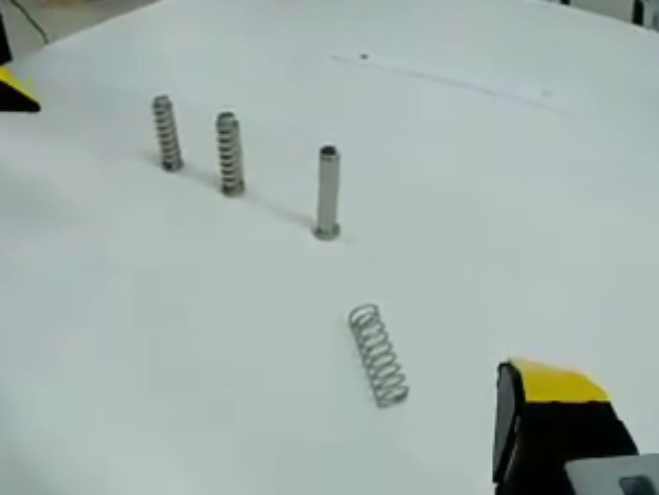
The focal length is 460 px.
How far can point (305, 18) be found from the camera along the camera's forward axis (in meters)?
0.650

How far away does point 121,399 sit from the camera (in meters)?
0.194

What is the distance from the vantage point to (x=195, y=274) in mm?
258

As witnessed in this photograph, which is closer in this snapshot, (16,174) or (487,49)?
(16,174)

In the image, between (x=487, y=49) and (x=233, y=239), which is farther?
(x=487, y=49)

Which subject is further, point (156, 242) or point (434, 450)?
point (156, 242)

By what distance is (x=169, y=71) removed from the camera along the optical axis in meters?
0.487

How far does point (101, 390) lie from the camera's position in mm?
195

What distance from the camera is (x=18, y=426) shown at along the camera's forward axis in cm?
17.2

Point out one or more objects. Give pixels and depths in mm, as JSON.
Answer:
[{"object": "loose spring", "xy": [377, 355], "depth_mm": 224}]

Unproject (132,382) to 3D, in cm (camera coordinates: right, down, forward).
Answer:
(-9.0, 6.8, 20.2)

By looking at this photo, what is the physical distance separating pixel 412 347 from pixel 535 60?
0.492m

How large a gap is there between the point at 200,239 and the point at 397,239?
0.122 m

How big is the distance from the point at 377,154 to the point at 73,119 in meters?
0.299

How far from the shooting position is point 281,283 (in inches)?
10.15

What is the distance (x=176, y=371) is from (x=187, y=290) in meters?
0.053

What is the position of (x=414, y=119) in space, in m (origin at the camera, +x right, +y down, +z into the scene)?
(0.081, -0.112, 0.407)

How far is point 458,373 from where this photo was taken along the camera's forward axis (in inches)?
8.60
